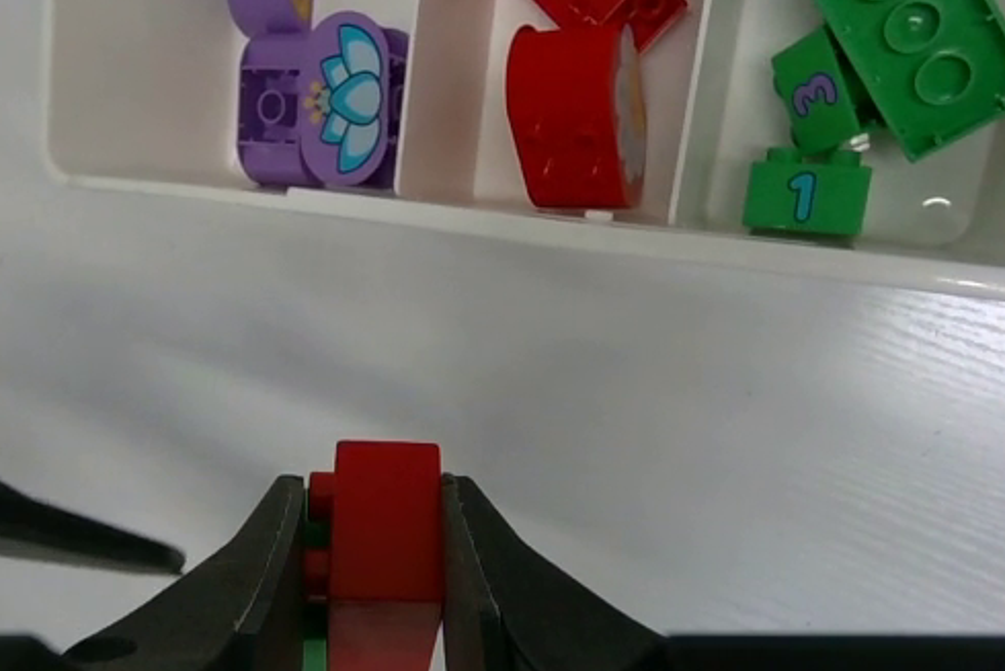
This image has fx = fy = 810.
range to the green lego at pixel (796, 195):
23.1 centimetres.
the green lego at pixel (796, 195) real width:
2.0 centimetres.
